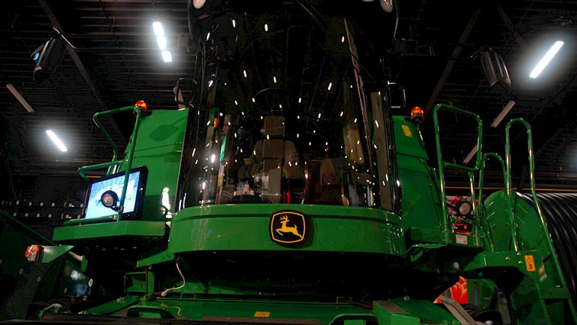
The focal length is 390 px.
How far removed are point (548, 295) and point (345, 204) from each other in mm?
1864

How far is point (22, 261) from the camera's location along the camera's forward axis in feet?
12.9

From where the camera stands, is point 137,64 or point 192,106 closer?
point 192,106

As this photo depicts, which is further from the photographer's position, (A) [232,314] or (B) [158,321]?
(A) [232,314]

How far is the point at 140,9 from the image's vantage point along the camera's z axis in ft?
34.7

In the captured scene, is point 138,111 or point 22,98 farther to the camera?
point 22,98

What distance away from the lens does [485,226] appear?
165 inches

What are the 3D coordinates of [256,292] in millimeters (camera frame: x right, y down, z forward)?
(-247, 1014, 3090)

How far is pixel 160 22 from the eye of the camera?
33.8ft

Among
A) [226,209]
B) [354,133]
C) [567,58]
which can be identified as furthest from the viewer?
[567,58]

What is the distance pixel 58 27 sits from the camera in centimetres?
1080

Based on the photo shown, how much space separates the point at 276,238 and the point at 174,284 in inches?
55.3

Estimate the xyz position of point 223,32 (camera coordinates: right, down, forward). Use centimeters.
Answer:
(-58, -115, 351)

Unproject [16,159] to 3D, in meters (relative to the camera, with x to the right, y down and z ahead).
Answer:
(-12.82, -0.15, 18.58)

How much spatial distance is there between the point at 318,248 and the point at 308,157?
2.48 feet

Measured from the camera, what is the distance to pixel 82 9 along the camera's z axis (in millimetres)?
10750

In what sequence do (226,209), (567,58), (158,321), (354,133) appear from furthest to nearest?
(567,58)
(354,133)
(226,209)
(158,321)

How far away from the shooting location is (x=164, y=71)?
12.7 m

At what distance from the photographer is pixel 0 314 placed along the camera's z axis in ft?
11.8

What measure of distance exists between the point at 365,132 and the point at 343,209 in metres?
0.81

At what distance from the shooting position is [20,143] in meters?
17.9

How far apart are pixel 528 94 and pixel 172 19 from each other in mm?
12178

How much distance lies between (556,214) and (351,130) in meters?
2.48
